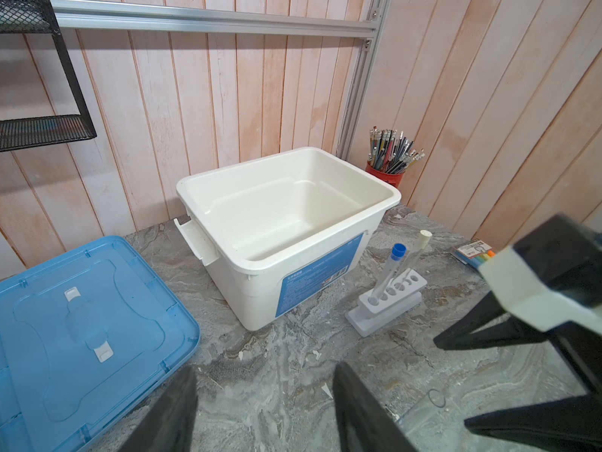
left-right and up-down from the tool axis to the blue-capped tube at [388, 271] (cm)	right 18 / down 12
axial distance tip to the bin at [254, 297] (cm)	21
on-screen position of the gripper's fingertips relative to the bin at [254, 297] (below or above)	below
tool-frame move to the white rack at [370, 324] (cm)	right 18 / down 23 / forward 25
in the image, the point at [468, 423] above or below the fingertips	below
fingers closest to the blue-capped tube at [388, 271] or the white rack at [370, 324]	blue-capped tube
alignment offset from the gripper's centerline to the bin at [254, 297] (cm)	left 1 / down 14
